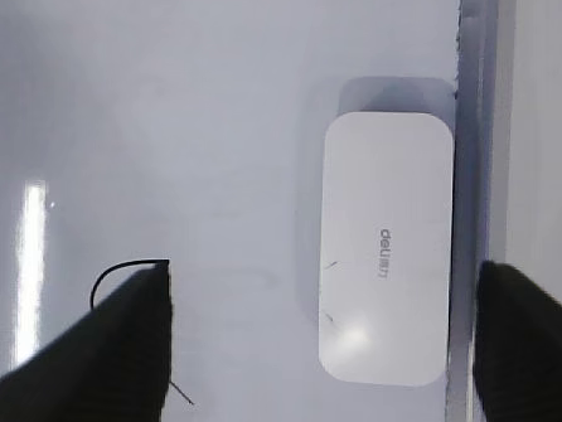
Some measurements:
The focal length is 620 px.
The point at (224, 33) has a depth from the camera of 327 mm.
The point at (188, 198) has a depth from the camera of 342 mm.
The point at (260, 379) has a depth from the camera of 345 mm.
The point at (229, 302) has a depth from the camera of 344 mm.
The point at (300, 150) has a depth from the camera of 327 mm.
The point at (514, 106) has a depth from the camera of 311 mm.
